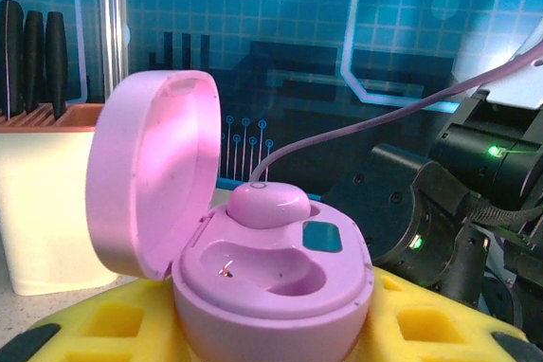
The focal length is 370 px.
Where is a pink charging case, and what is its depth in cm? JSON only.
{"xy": [271, 269], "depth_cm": 7.4}
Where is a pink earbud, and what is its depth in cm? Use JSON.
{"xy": [259, 205], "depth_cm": 8.7}
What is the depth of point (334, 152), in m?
0.752
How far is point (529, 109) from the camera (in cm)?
23.4
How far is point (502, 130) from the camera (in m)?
0.240
